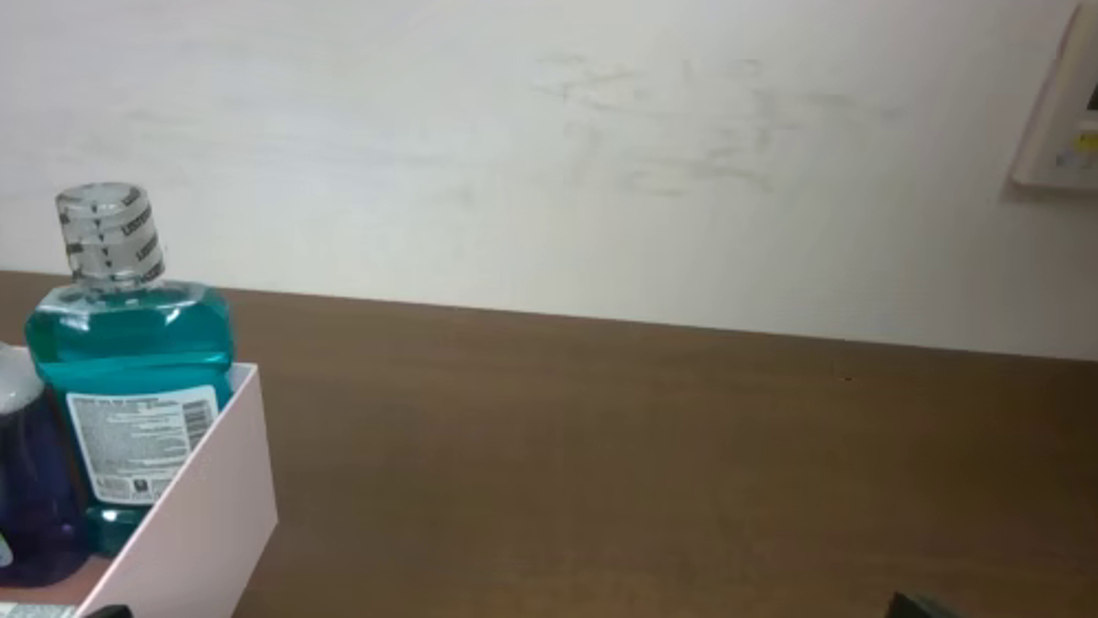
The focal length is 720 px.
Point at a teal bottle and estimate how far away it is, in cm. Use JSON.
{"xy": [128, 333], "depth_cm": 27.8}
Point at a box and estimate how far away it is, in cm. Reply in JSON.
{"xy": [177, 575], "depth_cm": 25.7}
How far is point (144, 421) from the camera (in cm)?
29.9
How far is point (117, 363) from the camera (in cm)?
28.4
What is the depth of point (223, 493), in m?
0.29
